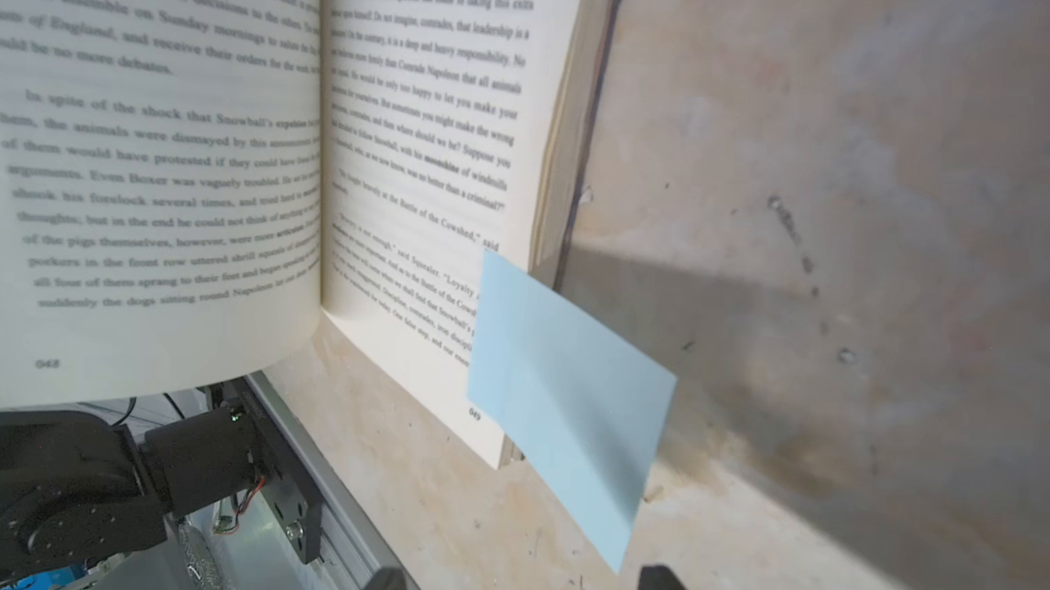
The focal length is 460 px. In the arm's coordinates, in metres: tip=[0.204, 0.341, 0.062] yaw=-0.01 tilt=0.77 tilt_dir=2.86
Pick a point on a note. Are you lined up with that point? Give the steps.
Note: at (569, 395)
Where the gripper would land, going straight down: (592, 507)
Offset right in the image ≈ -0.011 m
Offset up in the image ≈ 0.023 m
Image right, in the arm's axes = (cos(yaw), sin(yaw)) = (cos(-0.01), sin(-0.01)) = (1.000, -0.010)
Image up, in the arm's axes = (-sin(yaw), cos(yaw)) = (0.010, 1.000)
Move = offset right × image right + offset up × image up = -0.011 × (1.000, -0.010) + 0.023 × (0.010, 1.000) = (-0.011, 0.023) m
Goal = tip + move = (0.204, 0.341) + (-0.011, 0.023) = (0.193, 0.364) m
Length of the move = √((-0.011)² + 0.023²) = 0.025 m
Lined up (within 0.02 m)? 0.025 ≥ 0.02, so no
